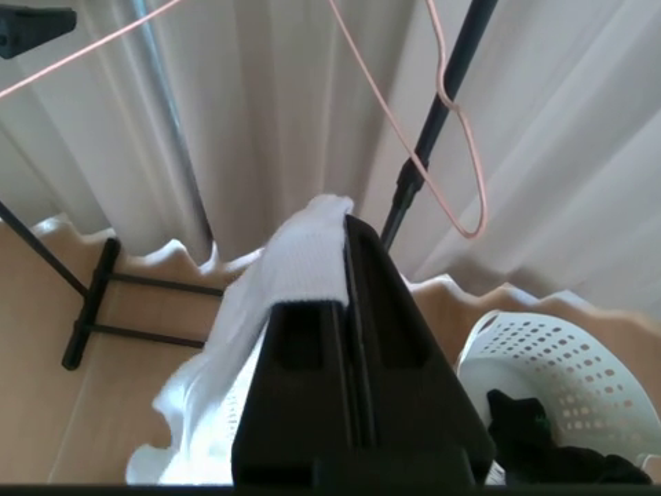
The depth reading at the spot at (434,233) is 112 cm.
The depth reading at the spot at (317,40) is 68 cm.
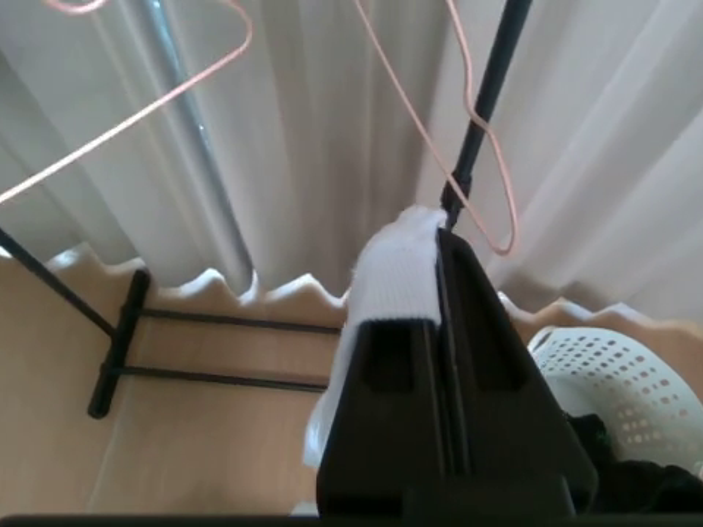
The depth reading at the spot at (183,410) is 125 cm.
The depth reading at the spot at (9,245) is 88 cm.
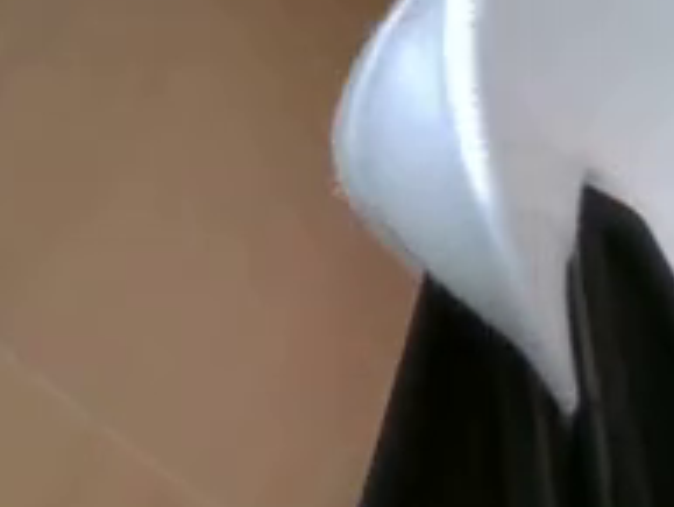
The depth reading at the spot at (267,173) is 154 cm.
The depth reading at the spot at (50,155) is 164 cm.
